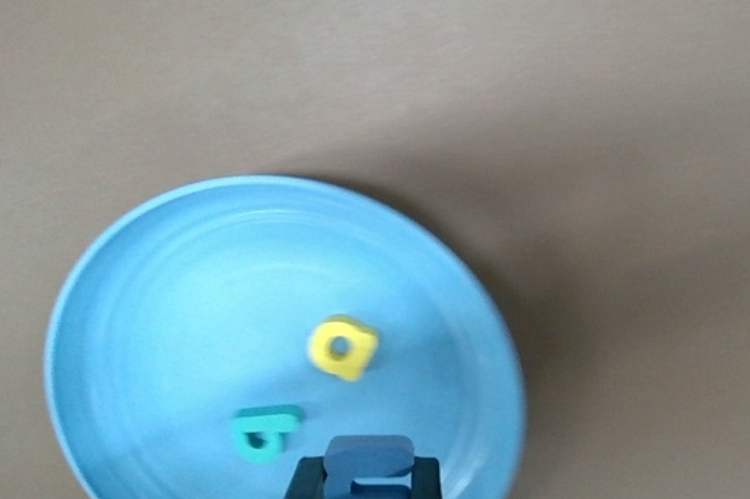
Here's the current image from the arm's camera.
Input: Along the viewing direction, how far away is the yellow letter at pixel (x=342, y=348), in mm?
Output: Close to 242 mm.
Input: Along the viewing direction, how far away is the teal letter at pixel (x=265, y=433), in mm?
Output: Close to 253 mm.
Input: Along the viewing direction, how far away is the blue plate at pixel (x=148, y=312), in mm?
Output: Close to 242 mm.
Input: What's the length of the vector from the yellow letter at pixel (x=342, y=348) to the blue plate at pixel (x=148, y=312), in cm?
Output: I get 8.4 cm.
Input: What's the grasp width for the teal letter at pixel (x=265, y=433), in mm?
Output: Close to 25 mm.
